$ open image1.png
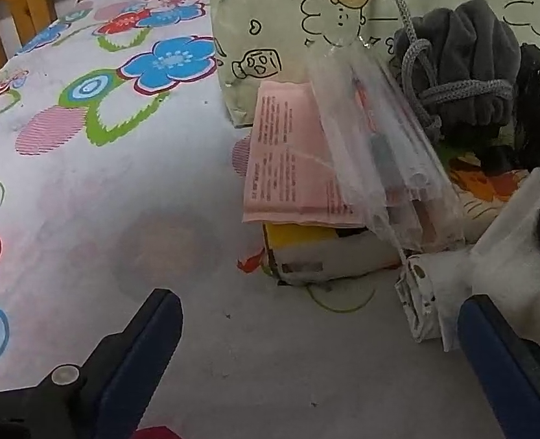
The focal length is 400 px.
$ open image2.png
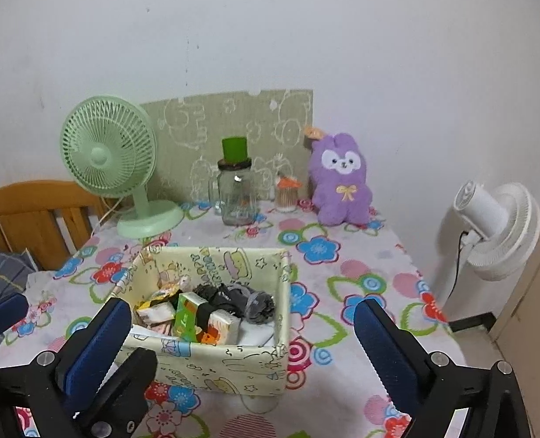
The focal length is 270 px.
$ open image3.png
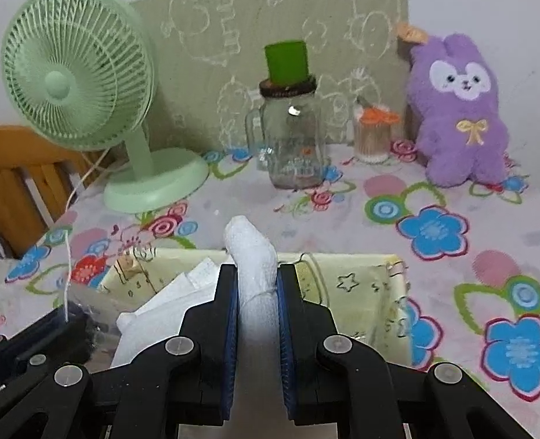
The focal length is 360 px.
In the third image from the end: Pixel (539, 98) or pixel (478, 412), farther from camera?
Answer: pixel (539, 98)
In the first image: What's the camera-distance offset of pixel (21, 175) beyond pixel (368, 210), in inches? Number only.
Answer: 3.6
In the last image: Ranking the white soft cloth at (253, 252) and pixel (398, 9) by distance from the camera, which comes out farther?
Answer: pixel (398, 9)
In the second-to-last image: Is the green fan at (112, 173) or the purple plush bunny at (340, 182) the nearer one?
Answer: green fan
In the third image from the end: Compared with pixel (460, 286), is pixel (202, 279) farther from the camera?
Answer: Yes
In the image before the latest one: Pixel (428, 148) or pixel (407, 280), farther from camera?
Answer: pixel (428, 148)
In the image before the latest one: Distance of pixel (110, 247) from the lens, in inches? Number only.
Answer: 20.6
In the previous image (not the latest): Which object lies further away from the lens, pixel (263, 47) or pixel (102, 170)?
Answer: pixel (263, 47)
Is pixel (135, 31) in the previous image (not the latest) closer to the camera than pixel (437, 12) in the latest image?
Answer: No
